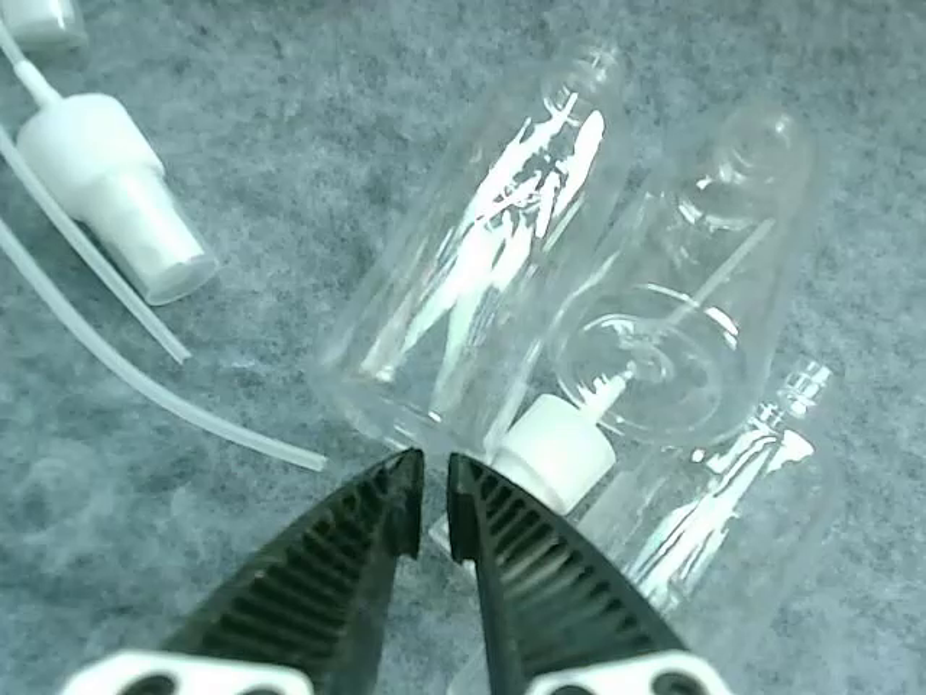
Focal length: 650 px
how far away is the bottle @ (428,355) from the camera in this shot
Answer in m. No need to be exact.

About 0.15 m.

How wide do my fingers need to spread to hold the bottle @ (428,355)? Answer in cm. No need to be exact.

About 4 cm.

